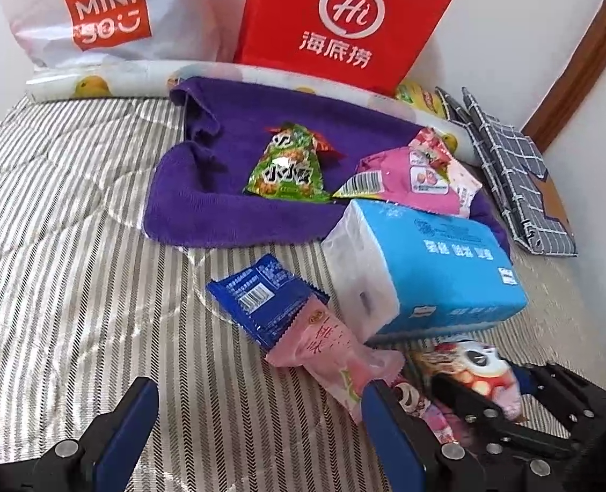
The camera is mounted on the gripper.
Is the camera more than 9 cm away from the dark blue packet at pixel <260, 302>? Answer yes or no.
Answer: Yes.
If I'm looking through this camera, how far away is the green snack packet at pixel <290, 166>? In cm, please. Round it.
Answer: 25 cm.
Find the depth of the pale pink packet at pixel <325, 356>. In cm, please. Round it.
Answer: 17 cm.
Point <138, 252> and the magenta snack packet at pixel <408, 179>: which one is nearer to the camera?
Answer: Point <138, 252>.
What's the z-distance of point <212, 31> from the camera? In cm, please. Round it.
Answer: 34 cm.
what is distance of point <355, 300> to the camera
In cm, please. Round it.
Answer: 21 cm.
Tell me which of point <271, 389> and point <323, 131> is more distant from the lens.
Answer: Point <323, 131>.
